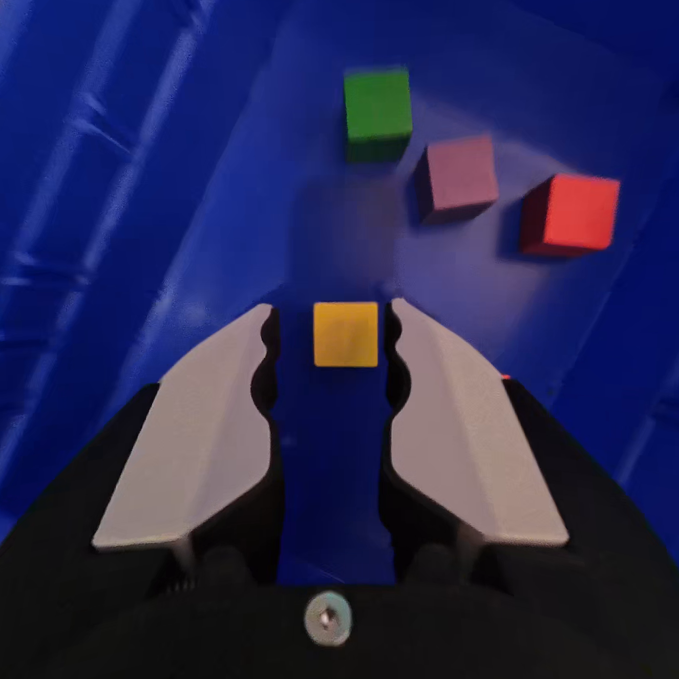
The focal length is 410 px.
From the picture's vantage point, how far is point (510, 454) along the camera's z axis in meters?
0.077

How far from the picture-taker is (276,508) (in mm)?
77

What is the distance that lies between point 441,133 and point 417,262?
0.188 ft

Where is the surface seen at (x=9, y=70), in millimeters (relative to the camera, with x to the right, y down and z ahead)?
(-72, -59, 88)

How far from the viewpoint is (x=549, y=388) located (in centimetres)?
18.9

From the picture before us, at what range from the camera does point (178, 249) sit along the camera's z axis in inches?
7.17

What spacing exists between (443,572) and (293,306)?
14.1 centimetres

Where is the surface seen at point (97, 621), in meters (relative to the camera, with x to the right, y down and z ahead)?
(-0.031, 0.036, 0.054)

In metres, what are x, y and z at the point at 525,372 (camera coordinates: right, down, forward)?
(0.084, 0.015, 0.189)

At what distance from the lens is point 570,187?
15.8 centimetres

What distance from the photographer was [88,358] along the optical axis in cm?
15.9

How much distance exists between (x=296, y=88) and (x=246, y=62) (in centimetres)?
2.4

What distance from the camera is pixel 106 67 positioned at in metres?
0.109

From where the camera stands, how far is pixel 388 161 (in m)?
0.182

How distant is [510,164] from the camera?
18.2cm

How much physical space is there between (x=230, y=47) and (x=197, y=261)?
0.085m
